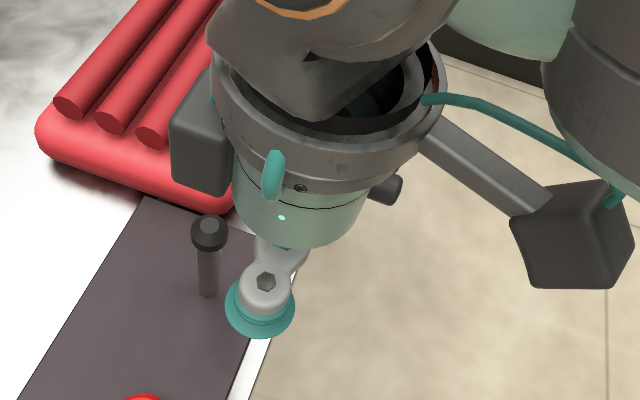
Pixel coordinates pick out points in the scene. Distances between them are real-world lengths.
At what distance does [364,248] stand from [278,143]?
4.543 feet

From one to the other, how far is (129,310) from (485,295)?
126.2cm

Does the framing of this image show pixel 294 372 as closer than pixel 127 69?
No

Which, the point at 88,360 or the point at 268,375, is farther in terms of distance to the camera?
the point at 268,375

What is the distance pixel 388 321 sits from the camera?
1.401 metres

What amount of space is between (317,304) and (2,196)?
101.8 cm

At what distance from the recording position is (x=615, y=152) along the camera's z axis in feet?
0.265

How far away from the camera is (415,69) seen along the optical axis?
0.544 ft

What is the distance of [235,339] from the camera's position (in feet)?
1.322

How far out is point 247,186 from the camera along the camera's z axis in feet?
0.599

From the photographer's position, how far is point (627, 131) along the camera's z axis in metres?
0.078

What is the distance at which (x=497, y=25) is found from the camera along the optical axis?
0.090 m

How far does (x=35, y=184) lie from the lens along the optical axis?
0.457 m

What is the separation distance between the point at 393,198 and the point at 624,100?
0.117m

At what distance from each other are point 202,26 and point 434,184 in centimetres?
125.1

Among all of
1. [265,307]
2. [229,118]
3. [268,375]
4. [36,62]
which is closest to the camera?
[229,118]

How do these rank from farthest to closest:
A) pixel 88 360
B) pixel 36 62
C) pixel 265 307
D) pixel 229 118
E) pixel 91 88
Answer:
1. pixel 36 62
2. pixel 91 88
3. pixel 88 360
4. pixel 265 307
5. pixel 229 118

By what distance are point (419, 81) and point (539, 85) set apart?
2055mm

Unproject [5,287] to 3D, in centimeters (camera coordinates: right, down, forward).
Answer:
(-23.7, 6.6, 40.6)

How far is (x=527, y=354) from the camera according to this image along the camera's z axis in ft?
4.659

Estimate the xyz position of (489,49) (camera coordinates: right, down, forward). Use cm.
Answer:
(61.8, -54.9, 196.2)

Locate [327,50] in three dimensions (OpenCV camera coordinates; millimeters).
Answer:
(2, -32, 116)

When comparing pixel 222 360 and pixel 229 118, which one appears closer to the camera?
pixel 229 118
